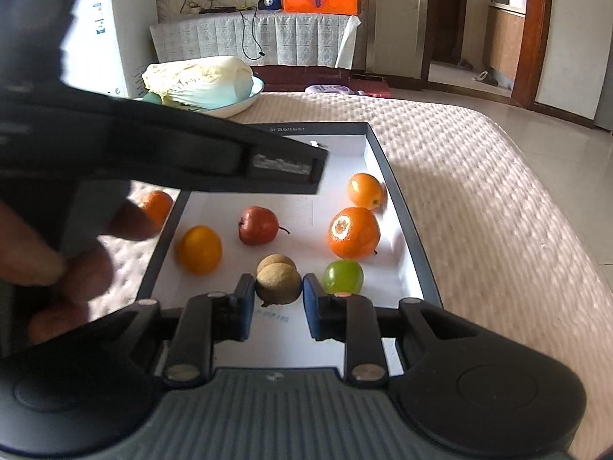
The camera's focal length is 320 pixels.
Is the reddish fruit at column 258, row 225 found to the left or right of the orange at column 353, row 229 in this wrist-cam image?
left

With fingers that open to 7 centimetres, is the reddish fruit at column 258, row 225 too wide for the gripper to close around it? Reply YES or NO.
NO.

